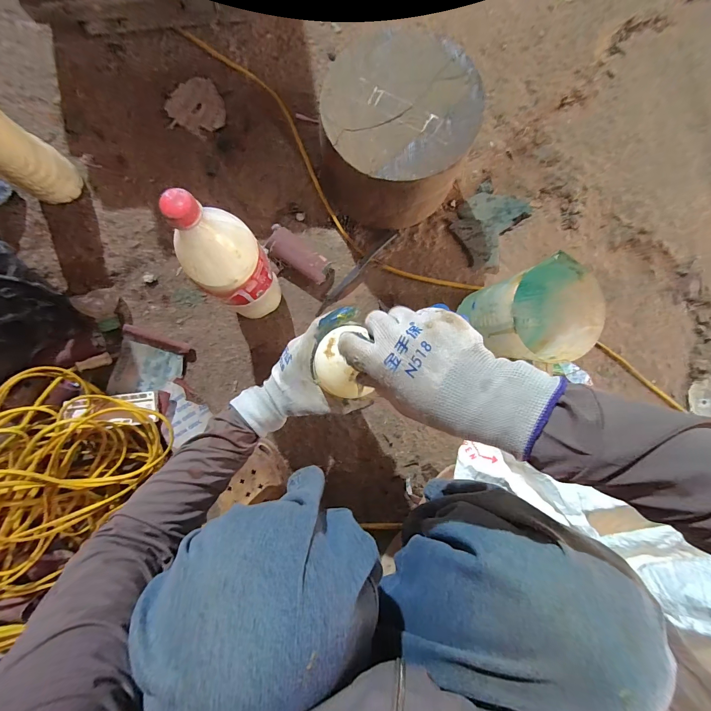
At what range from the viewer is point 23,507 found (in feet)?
1.61

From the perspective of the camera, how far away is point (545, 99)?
26.21 inches

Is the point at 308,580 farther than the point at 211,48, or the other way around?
the point at 211,48

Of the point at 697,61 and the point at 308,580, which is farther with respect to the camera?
the point at 697,61

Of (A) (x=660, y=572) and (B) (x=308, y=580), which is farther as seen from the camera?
(A) (x=660, y=572)

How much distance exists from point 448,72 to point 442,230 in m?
0.23

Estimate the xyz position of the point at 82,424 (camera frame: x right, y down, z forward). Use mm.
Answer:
(-383, 97, 468)

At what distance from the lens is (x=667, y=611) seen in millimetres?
373

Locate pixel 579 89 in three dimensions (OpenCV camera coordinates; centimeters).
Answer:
(45.0, -53.5, 67.1)

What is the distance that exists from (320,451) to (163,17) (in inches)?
31.44

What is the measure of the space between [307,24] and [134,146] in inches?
15.07

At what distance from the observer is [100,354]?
1.740 ft

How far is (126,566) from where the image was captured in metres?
0.28

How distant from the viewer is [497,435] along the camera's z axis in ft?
0.72

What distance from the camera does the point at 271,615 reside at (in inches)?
6.86

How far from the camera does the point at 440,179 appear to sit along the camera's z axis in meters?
0.49

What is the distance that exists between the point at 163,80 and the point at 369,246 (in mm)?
453

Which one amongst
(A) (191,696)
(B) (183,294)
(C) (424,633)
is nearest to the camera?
(A) (191,696)

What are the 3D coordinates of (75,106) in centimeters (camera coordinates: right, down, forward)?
(-46.5, -41.3, 55.3)

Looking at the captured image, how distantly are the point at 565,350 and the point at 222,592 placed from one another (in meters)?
0.50

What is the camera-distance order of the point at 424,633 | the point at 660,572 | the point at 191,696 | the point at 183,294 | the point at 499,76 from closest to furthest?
the point at 191,696, the point at 424,633, the point at 660,572, the point at 183,294, the point at 499,76

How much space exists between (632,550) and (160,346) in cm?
76.4

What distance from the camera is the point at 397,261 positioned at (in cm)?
61.6
